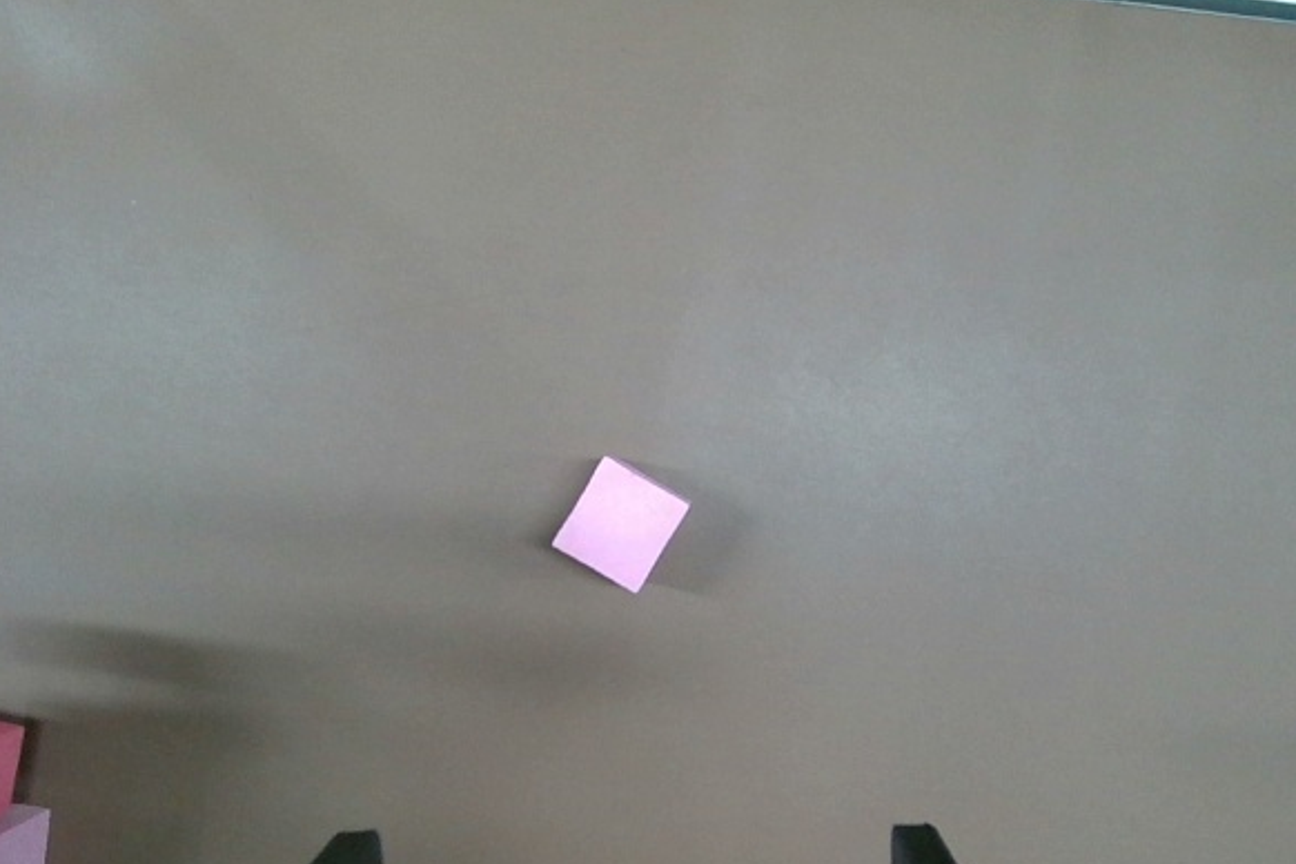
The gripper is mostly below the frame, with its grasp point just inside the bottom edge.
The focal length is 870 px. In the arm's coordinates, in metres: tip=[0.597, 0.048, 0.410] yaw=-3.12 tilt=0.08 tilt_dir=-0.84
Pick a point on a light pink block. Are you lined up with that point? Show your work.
Light pink block: at (626, 519)
Where the gripper would land: (706, 578)
Gap right in the picture ~ -0.045 m
Gap up in the picture ~ 0.042 m
Picture right, in the arm's axes = (cos(yaw), sin(yaw)) = (cos(-3.12), sin(-3.12)) = (-1.000, -0.022)
Picture up, in the arm's axes = (-sin(yaw), cos(yaw)) = (0.022, -1.000)
Move = gap right * picture right + gap up * picture up = -0.045 * (-1.000, -0.022) + 0.042 * (0.022, -1.000) = (0.046, -0.041) m
Target = tip + move = (0.597, 0.048) + (0.046, -0.041) = (0.643, 0.007) m
Distance to move = sqrt(0.046**2 + (-0.041)**2) = 0.062 m
Lined up (within 0.02 m)? 0.062 >= 0.02, so no
